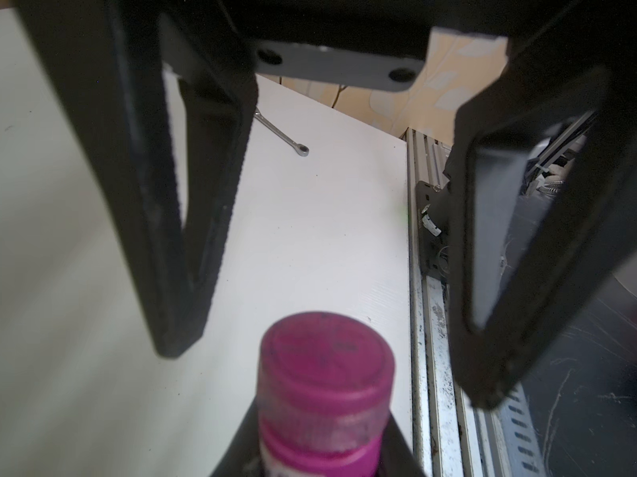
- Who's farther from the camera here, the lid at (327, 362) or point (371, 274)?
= point (371, 274)
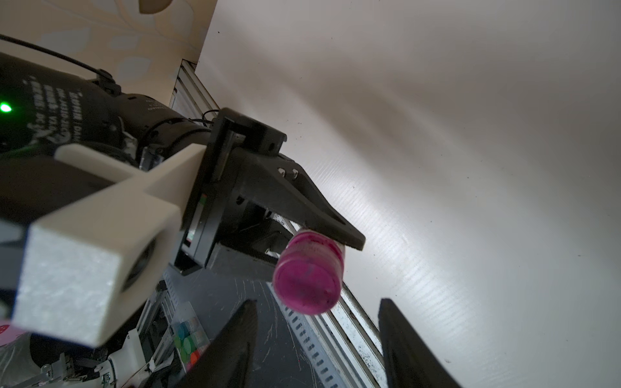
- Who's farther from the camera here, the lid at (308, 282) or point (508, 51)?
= point (508, 51)
